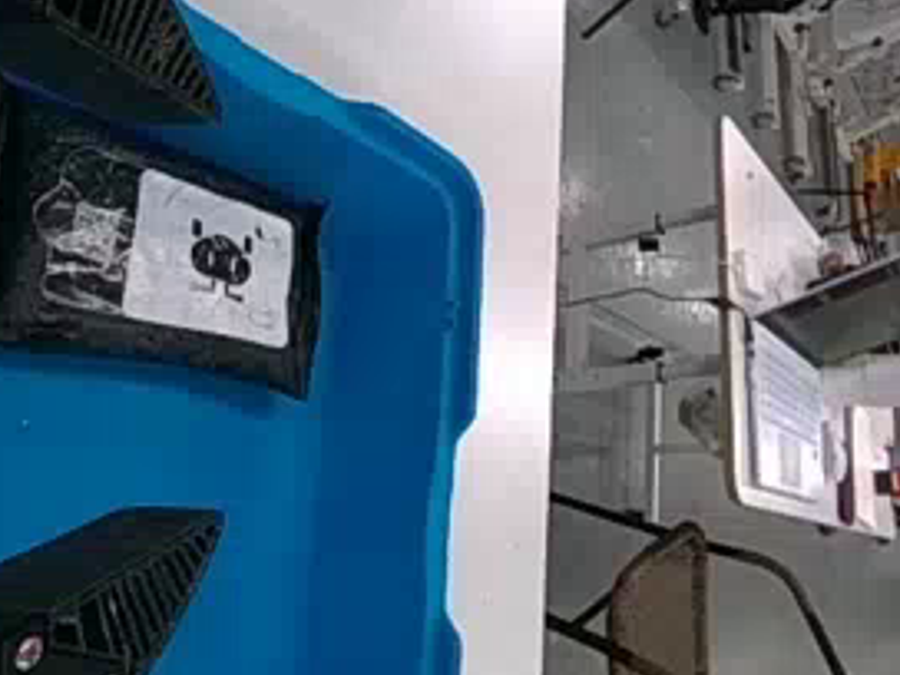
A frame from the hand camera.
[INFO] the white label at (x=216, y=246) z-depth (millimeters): 272
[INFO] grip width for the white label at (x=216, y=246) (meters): 0.06
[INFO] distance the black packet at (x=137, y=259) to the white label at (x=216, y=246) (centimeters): 3
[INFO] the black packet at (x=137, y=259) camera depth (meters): 0.25
